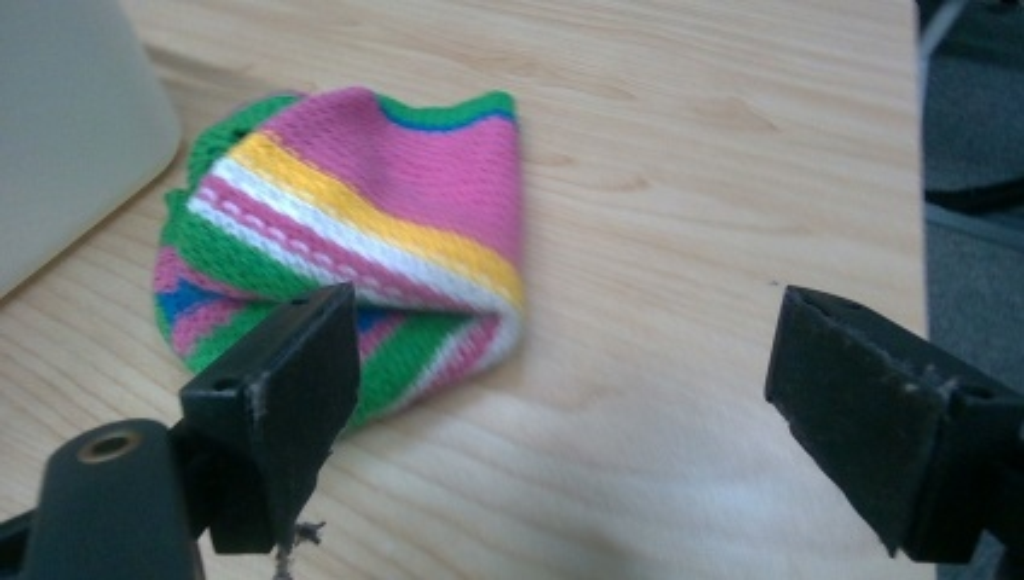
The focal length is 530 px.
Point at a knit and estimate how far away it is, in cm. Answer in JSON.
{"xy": [353, 187], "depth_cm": 15.2}
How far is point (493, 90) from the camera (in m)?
0.260
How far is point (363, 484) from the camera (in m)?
0.147
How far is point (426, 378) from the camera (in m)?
0.151
